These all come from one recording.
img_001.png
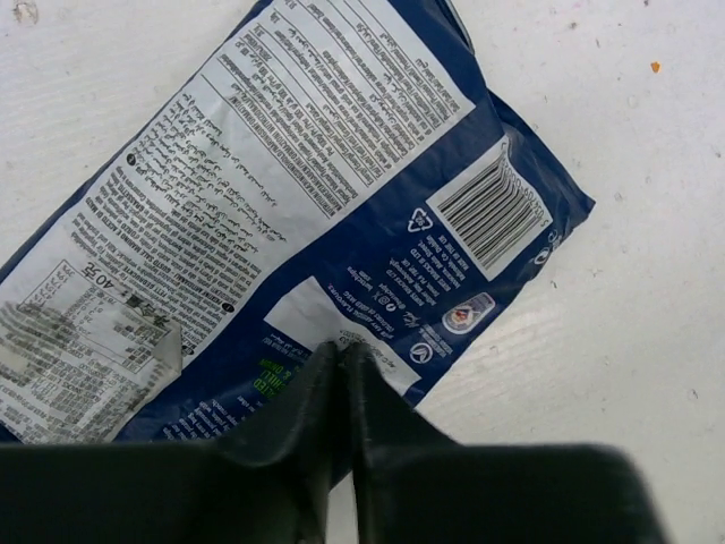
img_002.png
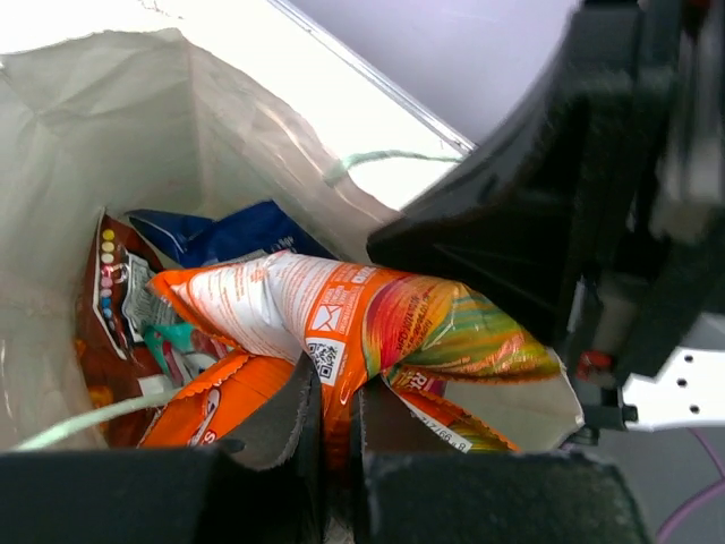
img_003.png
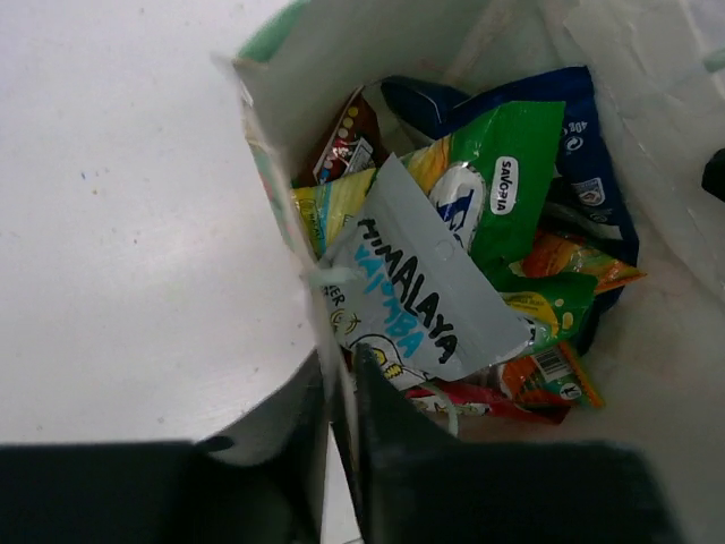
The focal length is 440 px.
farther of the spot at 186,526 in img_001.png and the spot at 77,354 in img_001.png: spot at 77,354 in img_001.png
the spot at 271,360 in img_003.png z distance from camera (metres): 0.357
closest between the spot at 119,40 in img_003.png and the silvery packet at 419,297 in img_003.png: silvery packet at 419,297 in img_003.png
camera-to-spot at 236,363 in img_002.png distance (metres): 0.141
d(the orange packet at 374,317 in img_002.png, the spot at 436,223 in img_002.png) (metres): 0.040
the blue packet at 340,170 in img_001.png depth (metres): 0.117
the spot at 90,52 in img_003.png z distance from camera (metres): 0.337
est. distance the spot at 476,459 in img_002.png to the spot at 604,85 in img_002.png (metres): 0.063
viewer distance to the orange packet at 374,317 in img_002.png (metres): 0.113
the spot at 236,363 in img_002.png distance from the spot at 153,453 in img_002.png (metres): 0.112
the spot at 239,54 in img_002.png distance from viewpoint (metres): 0.437
